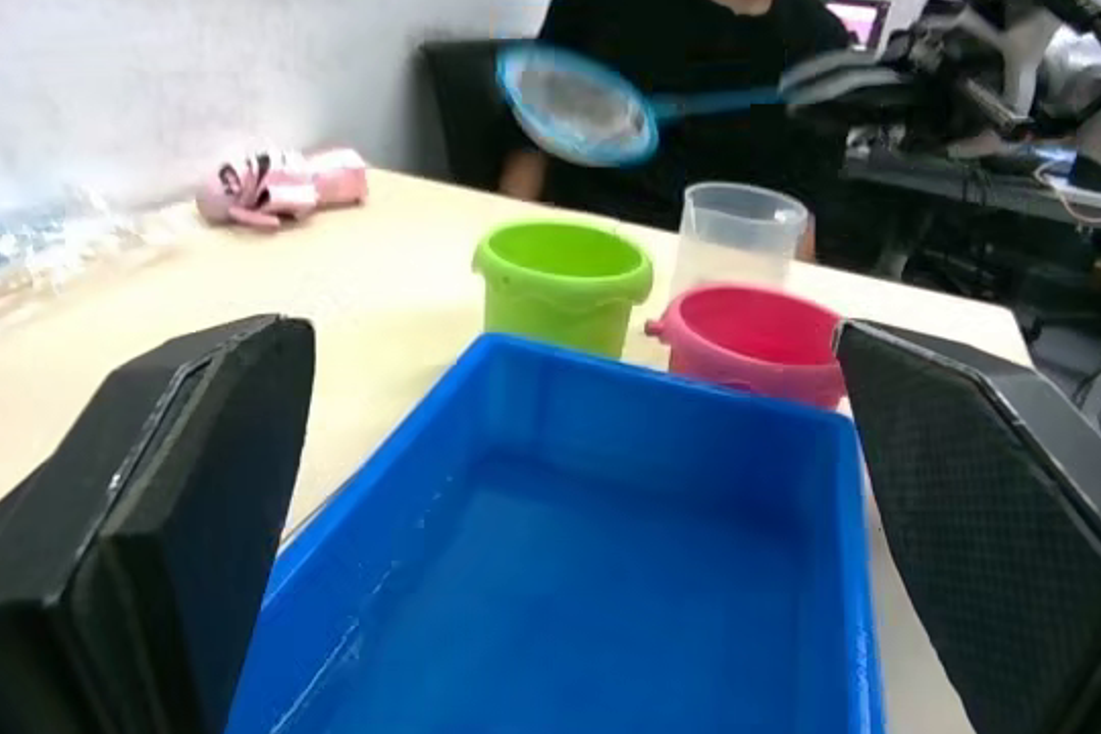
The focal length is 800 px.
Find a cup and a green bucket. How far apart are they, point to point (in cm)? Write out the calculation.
Cup: at (751, 247), depth ≈ 45.0 cm
Green bucket: at (565, 284), depth ≈ 45.2 cm
Gap across the image ≈ 10.7 cm
Depth gap = 45.2 − 45.0 = 0.2 cm
Distance = √(gap across the image² + depth gap²) = √(10.7² + 0.2²) = 10.7 cm
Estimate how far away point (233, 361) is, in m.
0.072
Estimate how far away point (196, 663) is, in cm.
6.1
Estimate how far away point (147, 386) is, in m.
0.067
